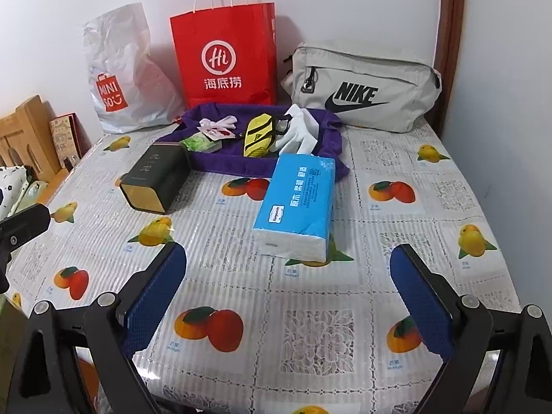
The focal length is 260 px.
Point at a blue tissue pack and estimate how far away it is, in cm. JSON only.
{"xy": [293, 218], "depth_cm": 31.1}
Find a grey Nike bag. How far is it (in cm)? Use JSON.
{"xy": [373, 85], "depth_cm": 53.7}
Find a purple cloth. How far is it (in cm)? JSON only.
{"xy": [230, 160], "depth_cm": 45.3}
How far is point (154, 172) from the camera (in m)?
0.380
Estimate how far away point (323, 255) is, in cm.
31.4
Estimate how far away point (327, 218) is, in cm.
31.4
